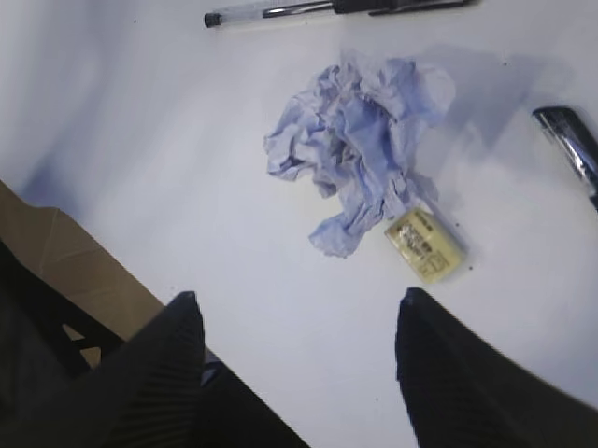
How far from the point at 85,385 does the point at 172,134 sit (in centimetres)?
24.4

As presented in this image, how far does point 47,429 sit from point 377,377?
0.207m

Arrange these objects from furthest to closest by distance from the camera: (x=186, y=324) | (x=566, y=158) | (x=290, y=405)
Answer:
(x=290, y=405), (x=566, y=158), (x=186, y=324)

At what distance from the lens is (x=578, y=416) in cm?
6.5

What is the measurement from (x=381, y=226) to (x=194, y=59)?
0.511 ft

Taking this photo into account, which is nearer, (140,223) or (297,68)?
(297,68)

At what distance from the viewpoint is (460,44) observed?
204 millimetres

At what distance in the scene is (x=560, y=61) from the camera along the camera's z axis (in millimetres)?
186

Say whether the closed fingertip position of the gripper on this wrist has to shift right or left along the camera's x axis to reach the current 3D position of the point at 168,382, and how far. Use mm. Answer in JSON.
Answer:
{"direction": "left", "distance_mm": 25}

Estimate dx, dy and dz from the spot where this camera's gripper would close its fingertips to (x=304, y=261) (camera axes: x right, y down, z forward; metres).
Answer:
(0.003, 0.006, 0.140)

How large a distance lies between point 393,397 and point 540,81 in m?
0.168

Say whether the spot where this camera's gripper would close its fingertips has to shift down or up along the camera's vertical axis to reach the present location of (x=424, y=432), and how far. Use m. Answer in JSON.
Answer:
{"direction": "down", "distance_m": 0.023}

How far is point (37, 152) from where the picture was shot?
388mm

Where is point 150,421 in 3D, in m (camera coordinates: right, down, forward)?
(-0.027, 0.038, 0.082)

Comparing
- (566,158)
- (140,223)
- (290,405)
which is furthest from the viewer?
(140,223)

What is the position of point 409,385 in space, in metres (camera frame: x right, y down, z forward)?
(0.025, 0.042, 0.107)

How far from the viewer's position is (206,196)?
0.293 metres

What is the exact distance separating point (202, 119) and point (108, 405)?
23.6 centimetres

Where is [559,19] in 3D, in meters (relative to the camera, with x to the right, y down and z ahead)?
(0.103, -0.075, 0.184)

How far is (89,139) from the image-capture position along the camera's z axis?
349 mm

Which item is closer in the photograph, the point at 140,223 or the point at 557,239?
the point at 557,239

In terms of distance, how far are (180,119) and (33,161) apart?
0.178 metres

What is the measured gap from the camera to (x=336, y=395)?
260 millimetres

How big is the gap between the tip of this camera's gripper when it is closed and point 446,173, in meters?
0.122

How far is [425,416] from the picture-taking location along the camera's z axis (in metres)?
0.098

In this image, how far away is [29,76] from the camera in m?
0.382
